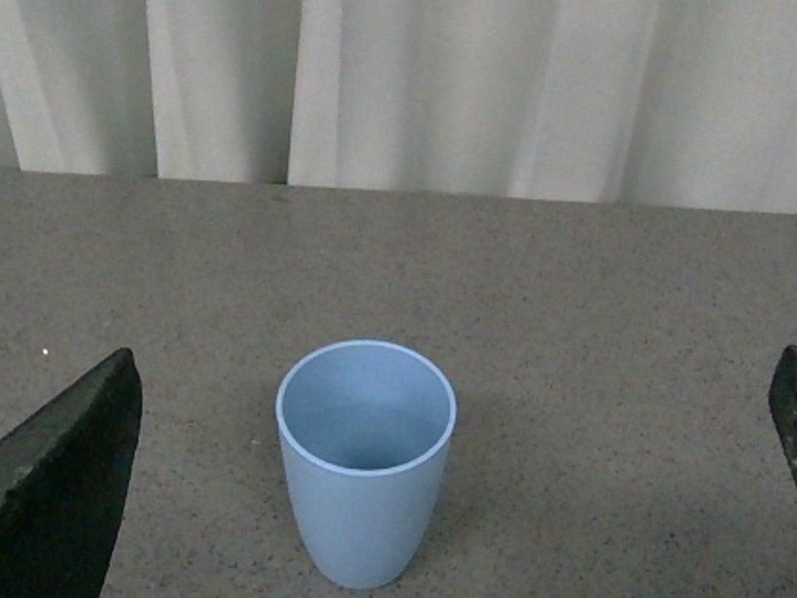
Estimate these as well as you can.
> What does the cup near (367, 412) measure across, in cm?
6.9
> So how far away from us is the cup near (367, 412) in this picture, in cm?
38.7
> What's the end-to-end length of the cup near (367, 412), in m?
0.116
